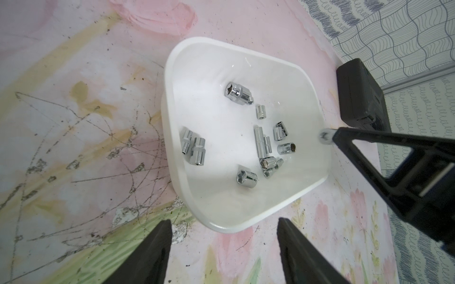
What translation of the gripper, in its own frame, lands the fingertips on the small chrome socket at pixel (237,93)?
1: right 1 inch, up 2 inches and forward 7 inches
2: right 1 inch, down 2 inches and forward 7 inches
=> 1: right 1 inch, up 2 inches and forward 7 inches
